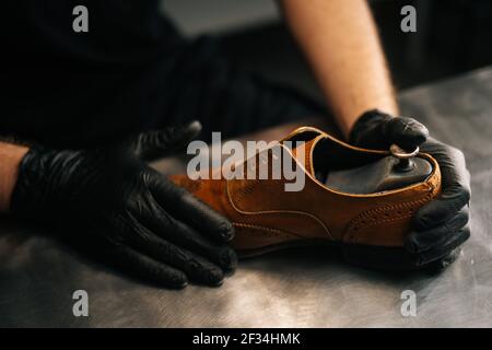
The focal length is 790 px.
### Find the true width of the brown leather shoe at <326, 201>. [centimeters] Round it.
10 cm

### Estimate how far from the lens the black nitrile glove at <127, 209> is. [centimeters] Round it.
76 cm

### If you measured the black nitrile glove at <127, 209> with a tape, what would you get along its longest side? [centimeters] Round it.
23 cm

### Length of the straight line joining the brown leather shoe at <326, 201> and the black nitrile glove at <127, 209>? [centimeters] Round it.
19 cm

